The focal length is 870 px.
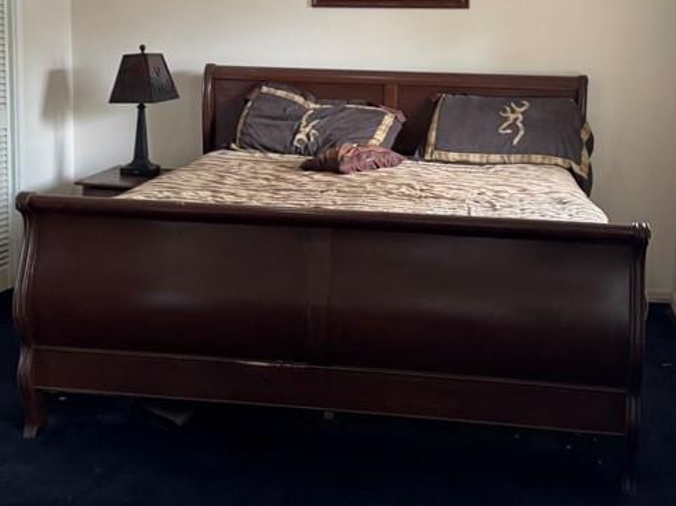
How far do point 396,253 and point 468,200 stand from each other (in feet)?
2.24

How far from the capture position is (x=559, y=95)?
4.01 meters

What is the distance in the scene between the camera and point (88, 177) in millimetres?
4360

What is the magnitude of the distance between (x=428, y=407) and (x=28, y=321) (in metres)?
1.21

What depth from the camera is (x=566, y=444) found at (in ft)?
8.86

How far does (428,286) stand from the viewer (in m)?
2.44

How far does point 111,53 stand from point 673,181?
115 inches

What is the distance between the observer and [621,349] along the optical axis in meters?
2.35

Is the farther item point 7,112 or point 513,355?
point 7,112

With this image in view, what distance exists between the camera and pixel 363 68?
426 centimetres

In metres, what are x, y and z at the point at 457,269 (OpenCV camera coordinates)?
(0.33, 0.04, 2.42)

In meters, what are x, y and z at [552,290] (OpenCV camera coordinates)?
(0.59, 0.10, 2.37)

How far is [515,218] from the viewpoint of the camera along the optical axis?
240 cm

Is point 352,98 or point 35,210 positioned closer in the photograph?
point 35,210

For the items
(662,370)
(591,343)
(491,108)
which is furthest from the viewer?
(491,108)

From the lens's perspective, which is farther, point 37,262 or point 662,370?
point 662,370

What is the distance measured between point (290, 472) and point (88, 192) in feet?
6.60

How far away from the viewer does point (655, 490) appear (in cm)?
247

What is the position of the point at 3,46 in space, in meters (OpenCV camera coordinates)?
(-1.55, -0.97, 4.02)

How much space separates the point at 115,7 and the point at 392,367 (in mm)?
2840

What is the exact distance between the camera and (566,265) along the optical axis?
2367 millimetres

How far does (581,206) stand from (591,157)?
1128mm

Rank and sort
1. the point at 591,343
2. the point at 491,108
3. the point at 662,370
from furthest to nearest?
1. the point at 491,108
2. the point at 662,370
3. the point at 591,343
